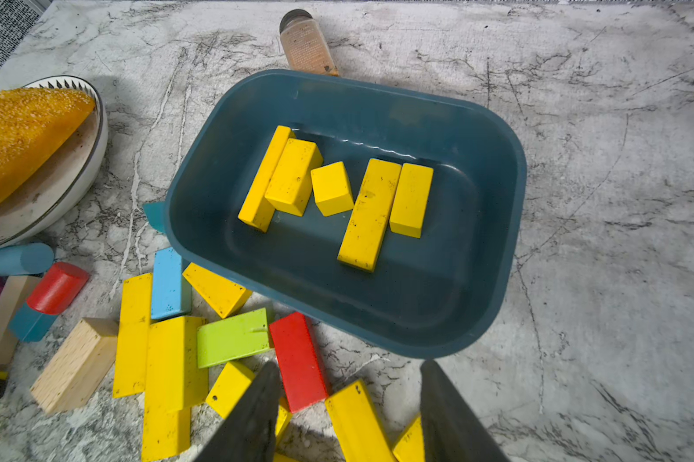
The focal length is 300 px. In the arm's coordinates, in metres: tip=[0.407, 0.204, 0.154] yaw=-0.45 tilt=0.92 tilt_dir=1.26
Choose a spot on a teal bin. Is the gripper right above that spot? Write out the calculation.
Teal bin: pixel (420, 306)
Spot straight below the gripper: (383, 370)
Offset right in the picture ~ 0.030 m
Offset up in the picture ~ 0.041 m
Picture right, in the arm's axes = (cos(yaw), sin(yaw)) = (cos(-0.45), sin(-0.45)) = (0.900, -0.435)
Picture up, in the arm's axes = (-sin(yaw), cos(yaw)) = (0.435, 0.900)
Move = offset right * picture right + offset up * picture up = 0.030 * (0.900, -0.435) + 0.041 * (0.435, 0.900) = (0.045, 0.024) m
New position = tip + move = (0.407, 0.204) + (0.045, 0.024) = (0.452, 0.228) m
Distance to move = sqrt(0.045**2 + 0.024**2) = 0.051 m
Lined up (within 0.02 m)? 0.051 >= 0.02, so no
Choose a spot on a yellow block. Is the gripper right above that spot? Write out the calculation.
Yellow block: pixel (370, 213)
Spot straight below the gripper: (383, 370)
Offset right in the picture ~ -0.005 m
Offset up in the picture ~ 0.109 m
Picture right, in the arm's axes = (cos(yaw), sin(yaw)) = (cos(-0.45), sin(-0.45)) = (0.900, -0.435)
Picture up, in the arm's axes = (-sin(yaw), cos(yaw)) = (0.435, 0.900)
Move = offset right * picture right + offset up * picture up = -0.005 * (0.900, -0.435) + 0.109 * (0.435, 0.900) = (0.043, 0.100) m
New position = tip + move = (0.407, 0.204) + (0.043, 0.100) = (0.450, 0.304) m
Distance to move = sqrt(0.043**2 + 0.100**2) = 0.109 m
Lined up (within 0.02 m)? 0.109 >= 0.02, so no
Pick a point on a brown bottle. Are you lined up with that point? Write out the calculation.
Brown bottle: pixel (303, 41)
Spot straight below the gripper: (383, 370)
Offset right in the picture ~ -0.066 m
Offset up in the picture ~ 0.276 m
Picture right, in the arm's axes = (cos(yaw), sin(yaw)) = (cos(-0.45), sin(-0.45)) = (0.900, -0.435)
Picture up, in the arm's axes = (-sin(yaw), cos(yaw)) = (0.435, 0.900)
Move = offset right * picture right + offset up * picture up = -0.066 * (0.900, -0.435) + 0.276 * (0.435, 0.900) = (0.061, 0.277) m
New position = tip + move = (0.407, 0.204) + (0.061, 0.277) = (0.468, 0.481) m
Distance to move = sqrt(0.061**2 + 0.277**2) = 0.284 m
Lined up (within 0.02 m)? 0.284 >= 0.02, so no
